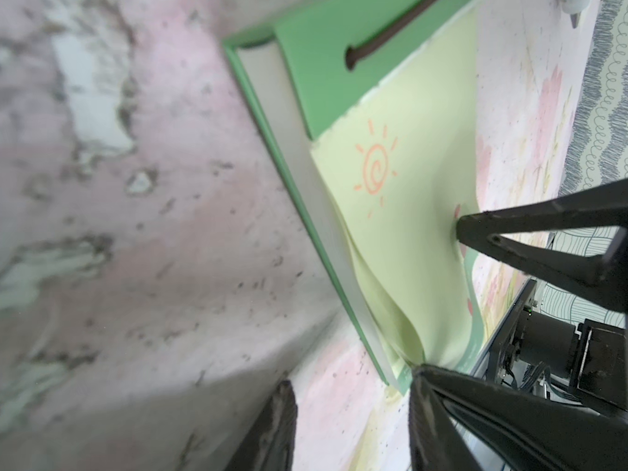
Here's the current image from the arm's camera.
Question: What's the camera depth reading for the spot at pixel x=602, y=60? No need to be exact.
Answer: Looks like 47 cm.

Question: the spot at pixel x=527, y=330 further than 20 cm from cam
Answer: yep

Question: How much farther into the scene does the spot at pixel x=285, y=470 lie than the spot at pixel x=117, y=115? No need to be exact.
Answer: 3 cm, approximately.

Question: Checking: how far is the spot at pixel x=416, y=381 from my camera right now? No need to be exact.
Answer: It's roughly 9 cm from the lens.

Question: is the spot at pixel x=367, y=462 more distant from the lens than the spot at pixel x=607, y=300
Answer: yep

